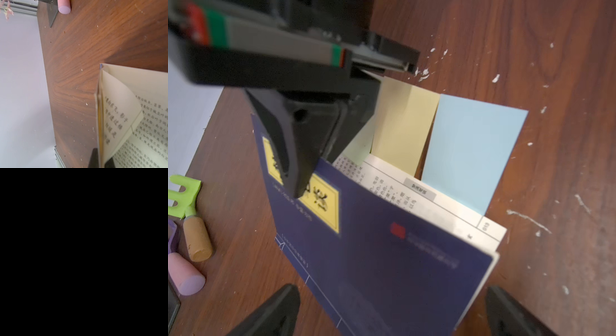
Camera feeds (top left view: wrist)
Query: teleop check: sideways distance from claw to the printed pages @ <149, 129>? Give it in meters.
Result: Just about 0.053 m right.
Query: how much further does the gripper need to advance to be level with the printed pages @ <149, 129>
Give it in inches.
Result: Estimated 0.9 in.
